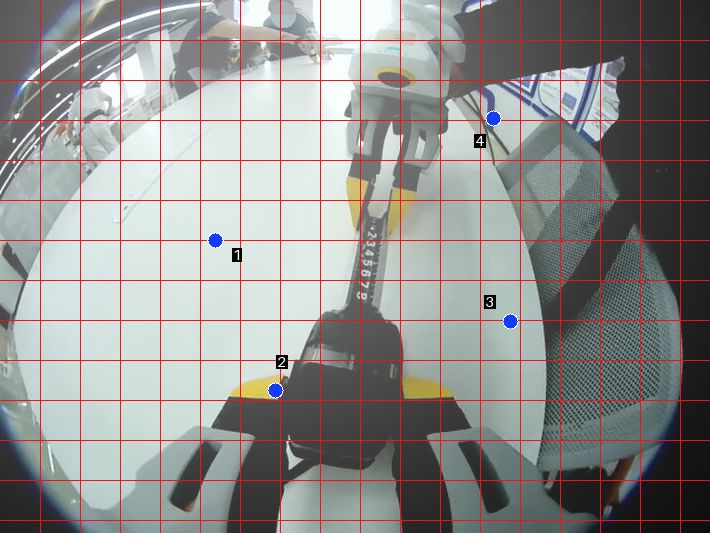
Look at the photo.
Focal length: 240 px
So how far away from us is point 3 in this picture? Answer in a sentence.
The distance between the camera and point 3 comes out to 184 mm.
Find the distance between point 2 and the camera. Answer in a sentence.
As far as I can tell, point 2 is 88 mm from the camera.
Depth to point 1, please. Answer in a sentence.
The camera sees point 1 at a depth of 221 mm.
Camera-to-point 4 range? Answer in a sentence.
Point 4 appears at a camera distance of 2074 mm.
